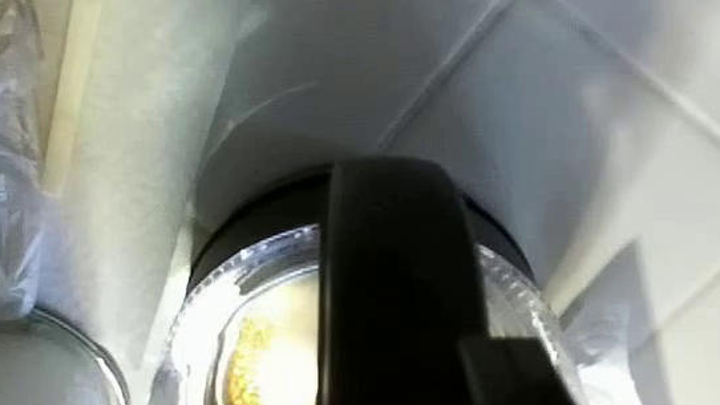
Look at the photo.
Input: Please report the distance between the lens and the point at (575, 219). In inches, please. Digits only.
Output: 15.9
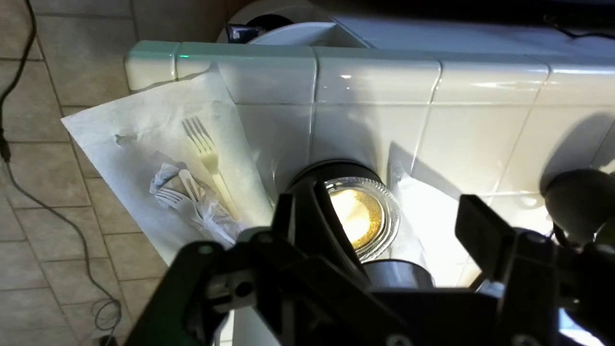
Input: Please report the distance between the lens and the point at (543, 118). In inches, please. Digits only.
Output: 19.4
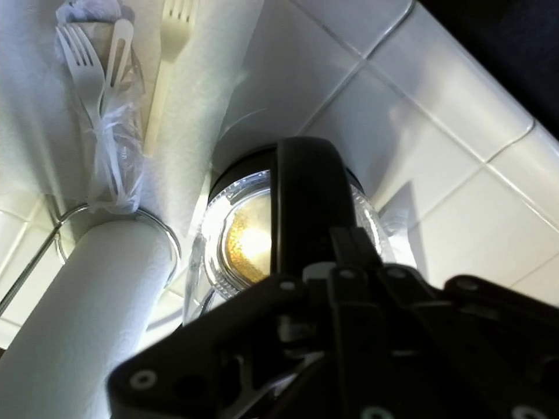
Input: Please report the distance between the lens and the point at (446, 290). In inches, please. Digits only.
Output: 4.8
